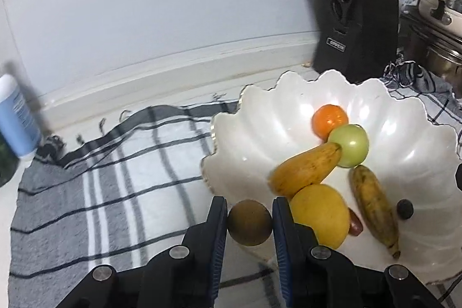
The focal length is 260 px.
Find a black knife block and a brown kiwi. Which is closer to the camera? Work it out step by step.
Black knife block: pixel (357, 18), depth ≈ 35.0 cm
Brown kiwi: pixel (249, 222), depth ≈ 11.4 cm
Comparison: 11.4 < 35.0
Closer to the camera: brown kiwi
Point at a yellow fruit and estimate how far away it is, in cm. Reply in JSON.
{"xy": [320, 220], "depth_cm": 18.1}
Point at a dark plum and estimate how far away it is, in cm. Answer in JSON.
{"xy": [404, 209], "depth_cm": 22.4}
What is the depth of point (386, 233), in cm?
20.0
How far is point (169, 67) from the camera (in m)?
0.385
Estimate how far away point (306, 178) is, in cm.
22.2
